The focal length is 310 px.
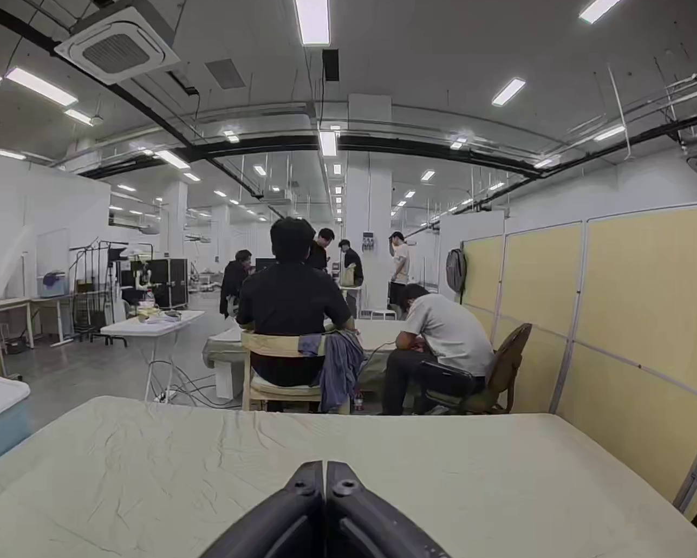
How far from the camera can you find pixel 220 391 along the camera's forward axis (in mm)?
2135

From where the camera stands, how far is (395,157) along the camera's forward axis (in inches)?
281.25

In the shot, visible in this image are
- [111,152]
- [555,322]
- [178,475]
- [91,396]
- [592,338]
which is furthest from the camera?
[111,152]

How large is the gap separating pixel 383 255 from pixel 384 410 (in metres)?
5.165

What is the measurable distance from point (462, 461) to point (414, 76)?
23.233 ft

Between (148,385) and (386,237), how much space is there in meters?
5.855

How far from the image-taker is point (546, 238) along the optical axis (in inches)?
69.94

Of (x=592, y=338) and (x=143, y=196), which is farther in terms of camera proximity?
(x=143, y=196)

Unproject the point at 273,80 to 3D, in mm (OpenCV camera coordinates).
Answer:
(-1525, -4392, 5768)

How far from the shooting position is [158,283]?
227.83 inches

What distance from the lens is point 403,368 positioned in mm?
1721

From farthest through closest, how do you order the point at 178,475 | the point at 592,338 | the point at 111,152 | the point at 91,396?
the point at 111,152 > the point at 91,396 > the point at 592,338 > the point at 178,475

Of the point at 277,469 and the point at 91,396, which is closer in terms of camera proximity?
the point at 277,469

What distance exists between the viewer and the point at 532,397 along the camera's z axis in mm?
1647

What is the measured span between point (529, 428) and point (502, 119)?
323.92 inches

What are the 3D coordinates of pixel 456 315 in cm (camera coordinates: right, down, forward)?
(61.4, 18.9, 166.6)

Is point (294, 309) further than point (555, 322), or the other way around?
point (555, 322)

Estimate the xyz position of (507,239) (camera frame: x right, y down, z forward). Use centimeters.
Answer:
(130.3, -36.5, 232.9)

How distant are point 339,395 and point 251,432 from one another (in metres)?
0.538

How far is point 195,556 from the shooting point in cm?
35.7

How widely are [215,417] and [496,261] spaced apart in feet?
7.987

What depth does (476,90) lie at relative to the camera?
5825 mm

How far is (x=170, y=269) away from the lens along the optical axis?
6.098 meters
